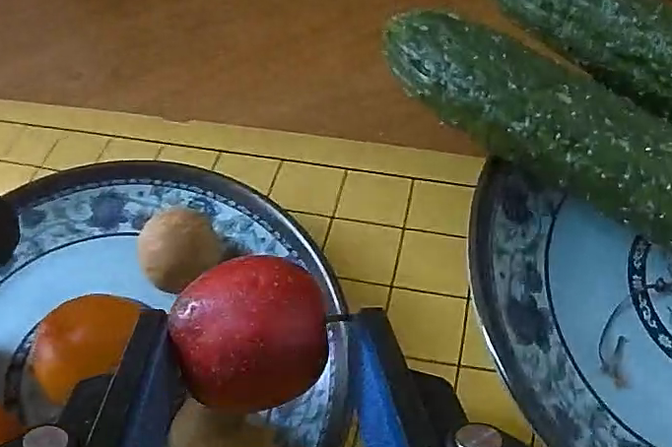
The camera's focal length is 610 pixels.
1. Suppose you trimmed away the left half of the picture. Would most of the blue-patterned fruit plate seen at (629, 359) remain?
yes
2. Which image half, right or left, should the arm drop a lid in so it is on the other side from the part of the blue-patterned fruit plate seen at (629, 359)?
left
